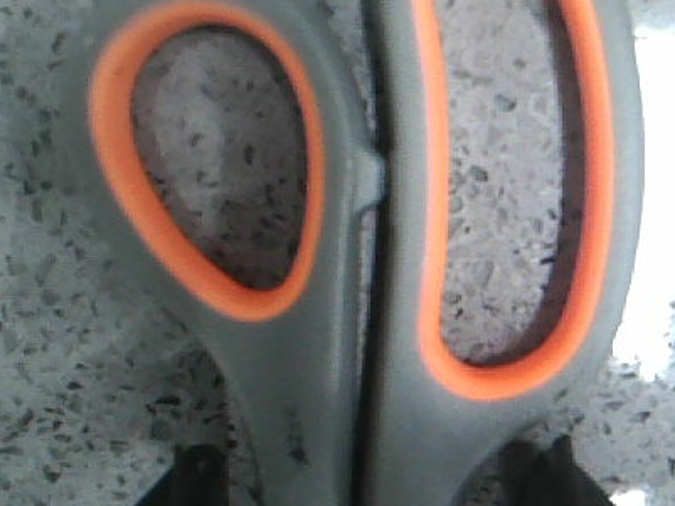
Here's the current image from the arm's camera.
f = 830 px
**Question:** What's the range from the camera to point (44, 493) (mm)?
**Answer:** Point (44, 493) lies at roughly 132 millimetres from the camera.

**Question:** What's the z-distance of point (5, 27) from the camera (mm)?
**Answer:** The camera's distance to point (5, 27) comes out to 124 millimetres.

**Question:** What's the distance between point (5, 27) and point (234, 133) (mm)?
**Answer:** The real-world distance between point (5, 27) and point (234, 133) is approximately 36 millimetres.

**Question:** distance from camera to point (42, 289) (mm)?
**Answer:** Point (42, 289) has a depth from the camera of 128 millimetres.

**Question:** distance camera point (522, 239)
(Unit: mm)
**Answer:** The scene depth at point (522, 239) is 120 millimetres.

